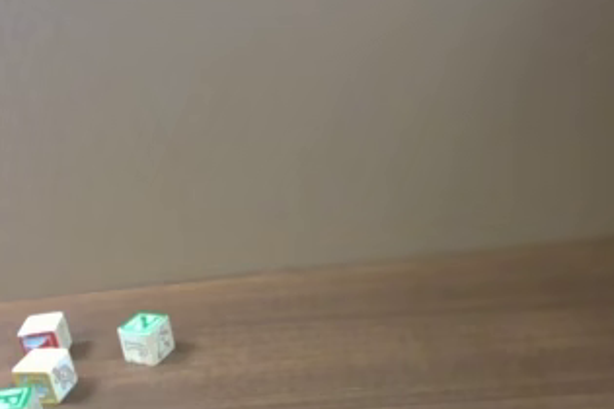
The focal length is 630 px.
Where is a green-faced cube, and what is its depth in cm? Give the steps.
Location: (149, 343)
Edge pixels: (141, 312), (152, 365)
Apparent size = √((152 - 141)² + (365 - 312)²) = 54 px
True size ≈ 4.4 cm
Depth = focal length · true size / apparent size = 630 · 4.4 / 54 = 51.3 cm
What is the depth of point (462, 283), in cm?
57.5
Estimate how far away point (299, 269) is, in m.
0.634
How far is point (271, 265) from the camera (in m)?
0.636
